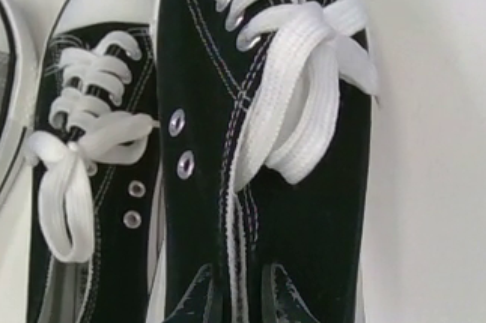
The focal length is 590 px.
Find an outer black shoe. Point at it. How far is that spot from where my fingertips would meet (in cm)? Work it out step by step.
Where the fingertips would meet: at (245, 277), depth ≈ 14.9 cm
Outer black shoe: at (268, 78), depth ≈ 14.5 cm
Ahead = object depth - fingertip depth = 14.5 - 14.9 = -0.4 cm
Right of the fingertips ≈ 0.6 cm
Down from the fingertips ≈ -4.9 cm
Total distance = √(ahead² + right² + down²) = √((-0.4)² + 0.6² + (-4.9)²) = 5.0 cm
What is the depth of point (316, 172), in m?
0.161
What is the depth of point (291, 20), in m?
0.150
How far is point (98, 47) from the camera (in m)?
0.308
